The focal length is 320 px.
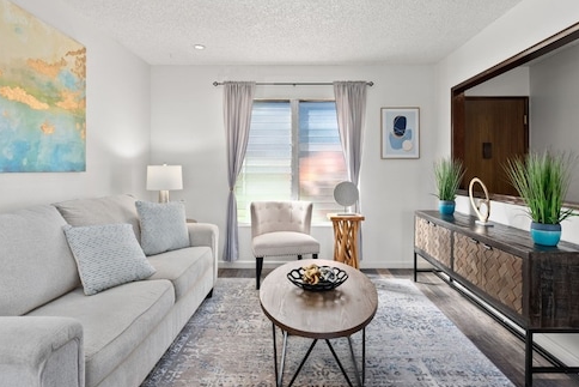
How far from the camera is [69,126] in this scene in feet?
8.47

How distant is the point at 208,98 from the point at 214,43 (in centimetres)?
89

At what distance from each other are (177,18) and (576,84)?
3.85 meters

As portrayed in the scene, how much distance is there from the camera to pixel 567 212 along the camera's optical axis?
1.88 m

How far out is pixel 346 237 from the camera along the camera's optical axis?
364cm

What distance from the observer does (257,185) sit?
4.15m

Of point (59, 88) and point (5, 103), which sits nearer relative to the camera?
point (5, 103)

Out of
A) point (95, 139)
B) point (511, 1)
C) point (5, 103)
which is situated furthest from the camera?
point (95, 139)

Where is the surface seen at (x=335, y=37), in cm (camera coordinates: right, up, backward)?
(45, 154, -305)

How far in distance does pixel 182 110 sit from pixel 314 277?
2940 mm

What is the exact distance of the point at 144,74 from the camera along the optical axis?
3848 millimetres

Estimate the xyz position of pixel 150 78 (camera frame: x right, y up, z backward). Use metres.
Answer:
(-1.77, 1.47, -4.00)

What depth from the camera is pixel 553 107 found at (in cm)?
333

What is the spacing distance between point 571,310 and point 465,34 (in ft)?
8.22

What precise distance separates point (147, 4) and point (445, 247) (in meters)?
3.22

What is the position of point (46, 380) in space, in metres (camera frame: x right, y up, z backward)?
(-0.80, -0.61, -1.12)

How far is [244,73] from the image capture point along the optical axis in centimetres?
395

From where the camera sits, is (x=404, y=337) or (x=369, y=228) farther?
(x=369, y=228)

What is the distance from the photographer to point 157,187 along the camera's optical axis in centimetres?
345

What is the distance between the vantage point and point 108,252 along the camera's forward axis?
6.83 ft

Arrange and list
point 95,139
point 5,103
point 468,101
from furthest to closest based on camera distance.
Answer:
point 468,101, point 95,139, point 5,103

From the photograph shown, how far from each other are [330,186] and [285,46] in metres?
1.78

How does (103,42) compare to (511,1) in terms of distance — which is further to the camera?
(103,42)
